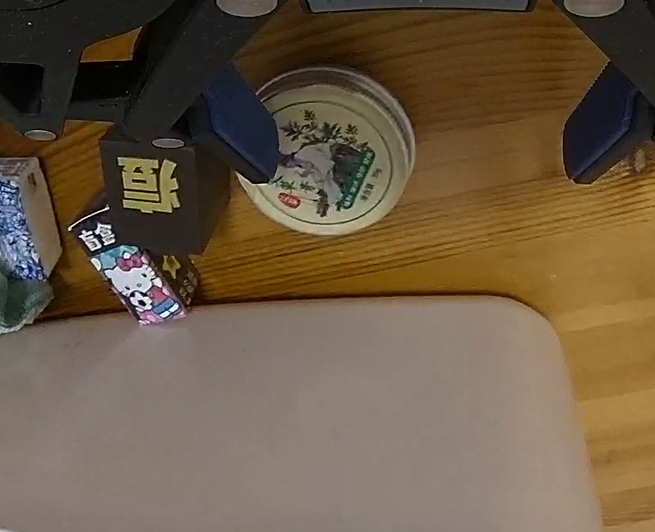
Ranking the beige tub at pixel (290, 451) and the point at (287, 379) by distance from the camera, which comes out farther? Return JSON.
{"value": "point at (287, 379)"}
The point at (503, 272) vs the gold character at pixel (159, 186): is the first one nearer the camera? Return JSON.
{"value": false}
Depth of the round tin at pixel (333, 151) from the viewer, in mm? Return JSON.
{"value_mm": 168}
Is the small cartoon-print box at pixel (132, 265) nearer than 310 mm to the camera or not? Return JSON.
{"value": true}
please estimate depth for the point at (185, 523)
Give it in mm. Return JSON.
{"value_mm": 144}
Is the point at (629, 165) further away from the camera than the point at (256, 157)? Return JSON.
{"value": true}
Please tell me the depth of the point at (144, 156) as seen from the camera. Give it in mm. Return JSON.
{"value_mm": 166}
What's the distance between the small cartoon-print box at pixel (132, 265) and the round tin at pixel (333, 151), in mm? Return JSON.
{"value_mm": 88}
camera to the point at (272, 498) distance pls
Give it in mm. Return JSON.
{"value_mm": 148}
